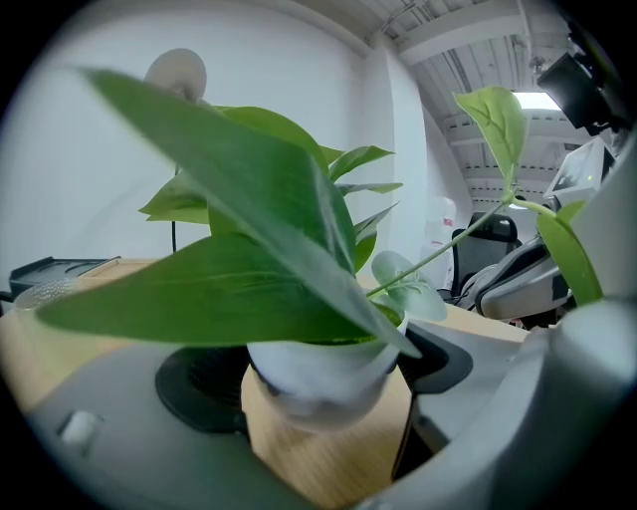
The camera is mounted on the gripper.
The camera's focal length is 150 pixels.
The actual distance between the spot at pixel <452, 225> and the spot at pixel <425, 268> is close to 48 cm.
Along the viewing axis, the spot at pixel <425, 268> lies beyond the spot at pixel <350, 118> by 45 cm.
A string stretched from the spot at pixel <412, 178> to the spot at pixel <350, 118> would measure 57 cm.
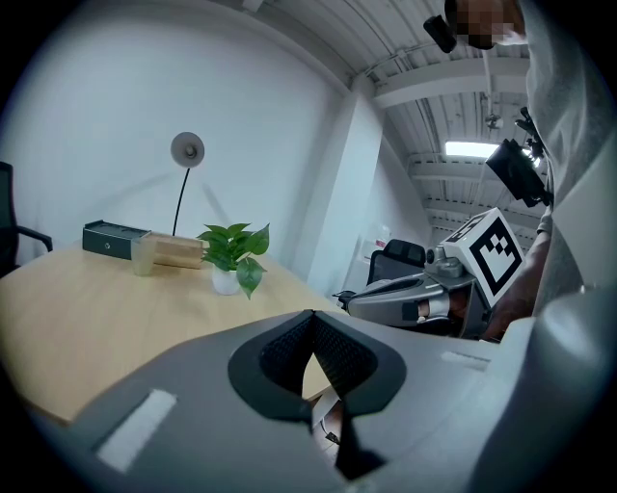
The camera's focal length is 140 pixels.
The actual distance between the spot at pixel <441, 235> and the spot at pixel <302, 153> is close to 539 cm.
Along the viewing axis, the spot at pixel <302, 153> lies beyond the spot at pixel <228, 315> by 81 cm.
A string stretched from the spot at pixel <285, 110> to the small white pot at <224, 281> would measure 129 cm.
